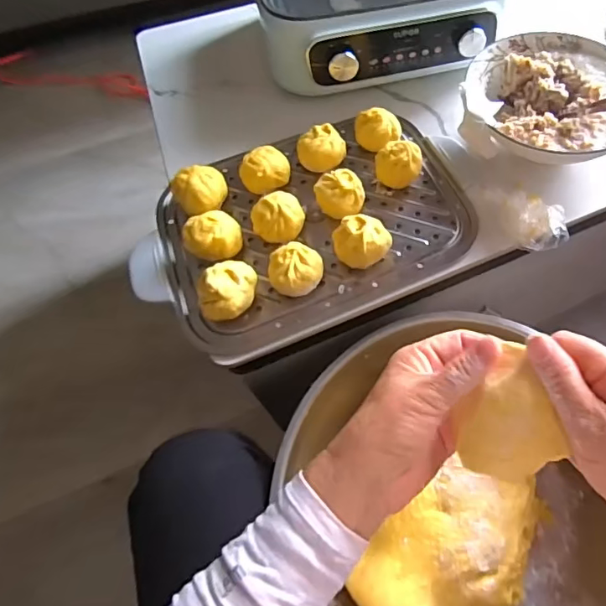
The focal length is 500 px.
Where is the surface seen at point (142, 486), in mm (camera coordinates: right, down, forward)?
(-122, 142, 477)

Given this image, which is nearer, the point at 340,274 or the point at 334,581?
the point at 334,581

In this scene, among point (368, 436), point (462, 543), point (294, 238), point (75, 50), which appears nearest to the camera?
point (368, 436)

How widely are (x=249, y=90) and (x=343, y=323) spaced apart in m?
0.389

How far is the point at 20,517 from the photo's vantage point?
888 mm

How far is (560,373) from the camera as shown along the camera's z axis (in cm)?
27.6

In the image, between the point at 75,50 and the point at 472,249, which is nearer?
the point at 472,249

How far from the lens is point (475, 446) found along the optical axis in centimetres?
30.8

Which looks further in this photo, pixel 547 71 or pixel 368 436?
pixel 547 71

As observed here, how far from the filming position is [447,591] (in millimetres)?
447

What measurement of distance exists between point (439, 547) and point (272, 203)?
1.132 feet

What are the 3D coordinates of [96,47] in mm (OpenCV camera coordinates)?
(-605, -774, 1518)

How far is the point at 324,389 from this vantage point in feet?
1.648

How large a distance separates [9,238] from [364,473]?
3.811 feet

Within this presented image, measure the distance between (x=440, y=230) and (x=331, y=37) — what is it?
0.260m

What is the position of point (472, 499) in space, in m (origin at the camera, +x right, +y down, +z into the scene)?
(0.156, 0.173, 0.464)

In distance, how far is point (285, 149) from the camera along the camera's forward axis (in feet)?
1.967

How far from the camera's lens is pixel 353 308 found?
493 millimetres

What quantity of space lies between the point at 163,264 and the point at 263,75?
1.083 feet

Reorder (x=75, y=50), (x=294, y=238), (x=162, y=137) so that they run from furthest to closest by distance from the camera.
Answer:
(x=75, y=50), (x=162, y=137), (x=294, y=238)

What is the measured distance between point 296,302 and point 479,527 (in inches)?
10.22

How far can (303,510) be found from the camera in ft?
1.014

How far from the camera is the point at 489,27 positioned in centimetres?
53.1
